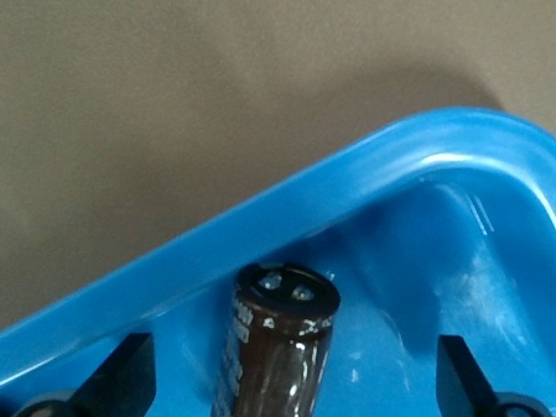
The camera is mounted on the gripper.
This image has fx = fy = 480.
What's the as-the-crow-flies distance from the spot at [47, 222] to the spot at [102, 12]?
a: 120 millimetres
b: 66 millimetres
b
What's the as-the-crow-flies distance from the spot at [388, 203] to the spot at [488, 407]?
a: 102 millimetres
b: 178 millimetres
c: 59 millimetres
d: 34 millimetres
c
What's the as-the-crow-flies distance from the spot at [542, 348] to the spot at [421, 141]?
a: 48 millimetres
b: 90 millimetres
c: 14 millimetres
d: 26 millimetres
b
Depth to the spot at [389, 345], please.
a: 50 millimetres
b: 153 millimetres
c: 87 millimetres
b
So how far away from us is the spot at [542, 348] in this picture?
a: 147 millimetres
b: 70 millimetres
a
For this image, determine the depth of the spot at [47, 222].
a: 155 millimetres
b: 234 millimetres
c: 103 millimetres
a
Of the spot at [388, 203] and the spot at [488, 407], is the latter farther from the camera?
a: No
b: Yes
a
